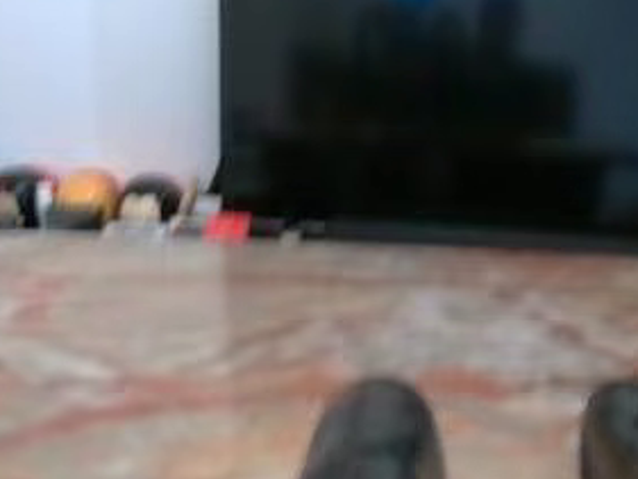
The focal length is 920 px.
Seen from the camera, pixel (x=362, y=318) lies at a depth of 26.3 in.
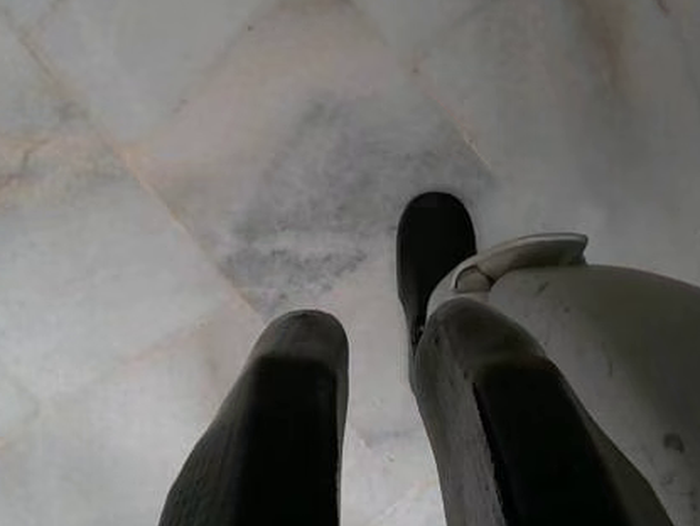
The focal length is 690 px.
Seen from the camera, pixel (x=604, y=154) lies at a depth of 24.4 in.
